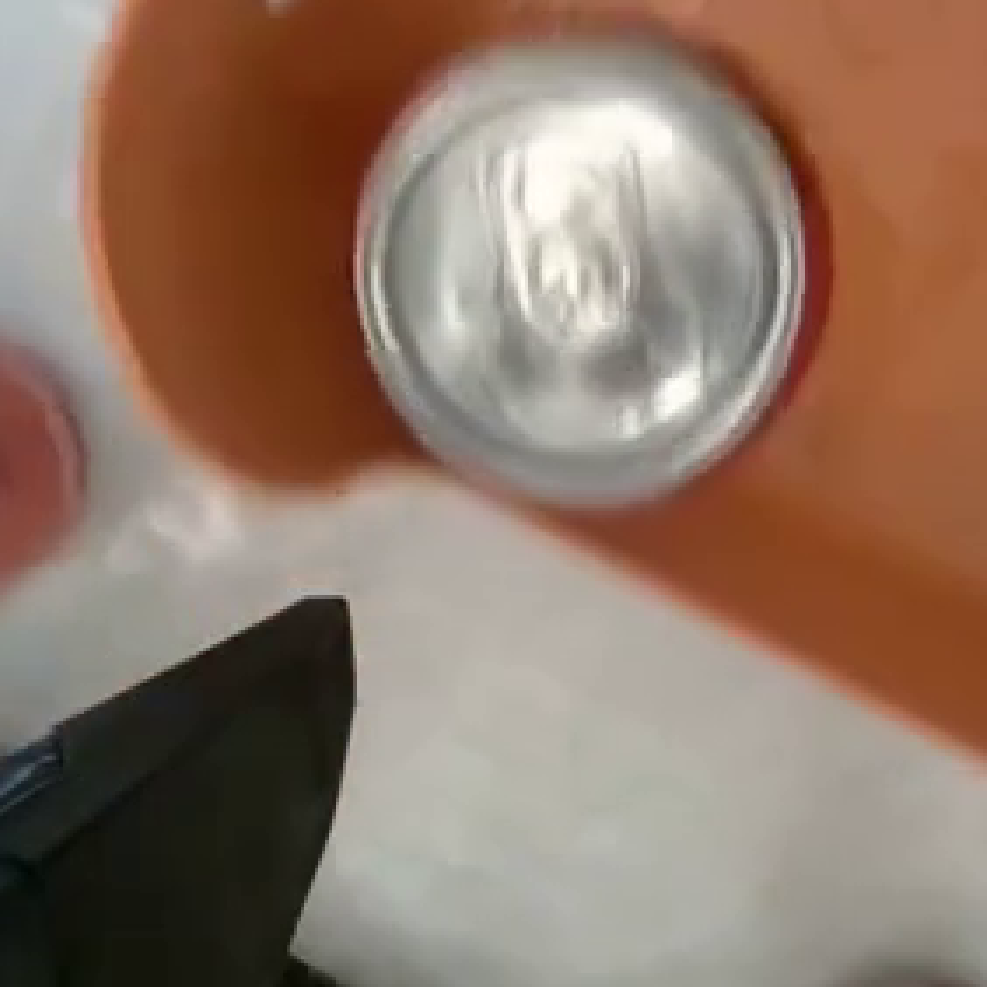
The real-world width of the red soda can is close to 5.8 centimetres.
